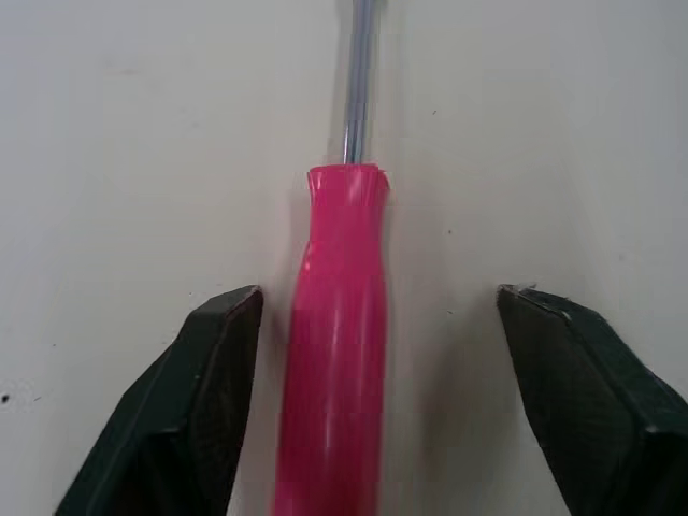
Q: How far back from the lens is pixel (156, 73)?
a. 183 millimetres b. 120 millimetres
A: b
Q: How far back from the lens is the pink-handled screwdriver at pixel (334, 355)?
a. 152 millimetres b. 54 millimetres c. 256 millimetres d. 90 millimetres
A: d
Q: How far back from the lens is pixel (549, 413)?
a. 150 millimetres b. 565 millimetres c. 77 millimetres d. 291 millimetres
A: c
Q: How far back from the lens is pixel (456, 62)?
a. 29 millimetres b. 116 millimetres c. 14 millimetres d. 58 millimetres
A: b
